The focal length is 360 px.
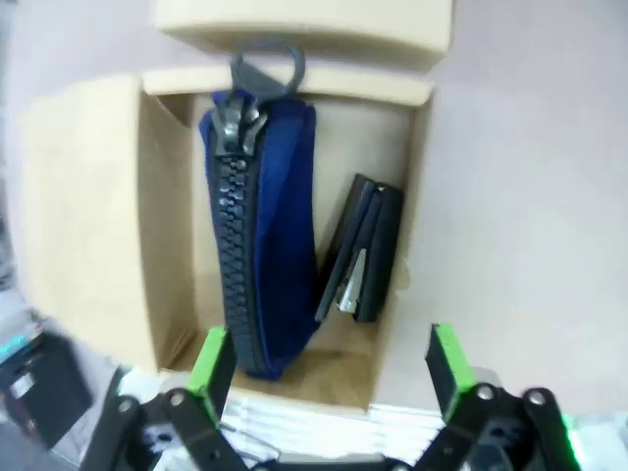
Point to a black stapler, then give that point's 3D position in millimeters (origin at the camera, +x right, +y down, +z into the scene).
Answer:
(362, 250), at (38, 7, 280)

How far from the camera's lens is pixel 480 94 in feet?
0.82

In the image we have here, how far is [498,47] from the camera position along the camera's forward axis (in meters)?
0.23

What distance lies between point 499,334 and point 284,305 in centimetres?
21.5

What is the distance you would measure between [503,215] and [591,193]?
98 mm

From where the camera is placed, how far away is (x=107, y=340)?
284mm

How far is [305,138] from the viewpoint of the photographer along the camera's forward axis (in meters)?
0.22

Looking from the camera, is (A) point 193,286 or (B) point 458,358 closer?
(B) point 458,358

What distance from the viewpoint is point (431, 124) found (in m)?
0.19

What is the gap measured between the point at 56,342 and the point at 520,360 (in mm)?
2261

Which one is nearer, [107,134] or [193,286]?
[107,134]

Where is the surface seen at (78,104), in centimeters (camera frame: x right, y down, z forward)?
(-18.1, -10.6, 21.6)

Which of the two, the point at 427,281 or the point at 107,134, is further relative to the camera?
the point at 427,281

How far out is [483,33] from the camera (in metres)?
0.23

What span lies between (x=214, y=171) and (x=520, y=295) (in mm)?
286

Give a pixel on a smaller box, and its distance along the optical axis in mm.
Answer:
(303,25), 174 mm

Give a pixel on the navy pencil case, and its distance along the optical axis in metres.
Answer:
(265, 254), 0.216 metres

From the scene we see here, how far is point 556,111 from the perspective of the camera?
0.24m

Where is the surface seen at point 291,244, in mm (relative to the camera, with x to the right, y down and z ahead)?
(-16, 2, 254)

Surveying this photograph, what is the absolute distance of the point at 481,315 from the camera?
1.002ft
